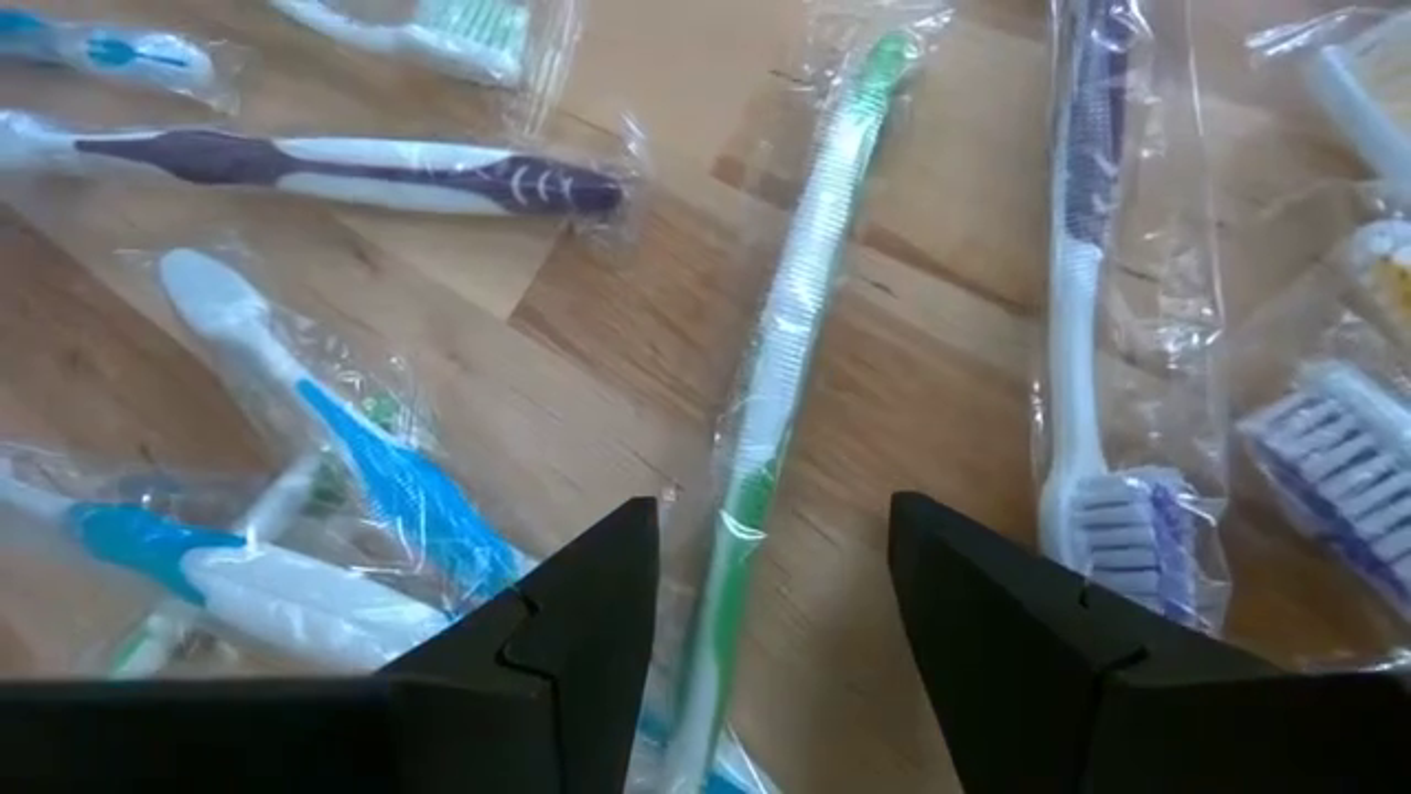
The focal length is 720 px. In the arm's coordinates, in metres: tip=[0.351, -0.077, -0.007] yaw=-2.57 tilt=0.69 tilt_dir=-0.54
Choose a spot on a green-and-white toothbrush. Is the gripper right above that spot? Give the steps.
Green-and-white toothbrush: at (777, 376)
Spot straight below the gripper: (801, 522)
Gap right in the image ≈ -0.003 m
Gap up in the image ≈ 0.025 m
Image right, in the arm's axes = (cos(yaw), sin(yaw)) = (cos(-2.57), sin(-2.57)) = (-0.841, -0.541)
Image up, in the arm's axes = (-sin(yaw), cos(yaw)) = (0.541, -0.841)
Move = gap right × image right + gap up × image up = -0.003 × (-0.841, -0.541) + 0.025 × (0.541, -0.841) = (0.016, -0.019) m
New position = tip + move = (0.351, -0.077) + (0.016, -0.019) = (0.367, -0.096) m
Distance to move = √(0.016² + (-0.019)²) = 0.025 m
Lined up (within 0.02 m)? 0.025 ≥ 0.02, so no
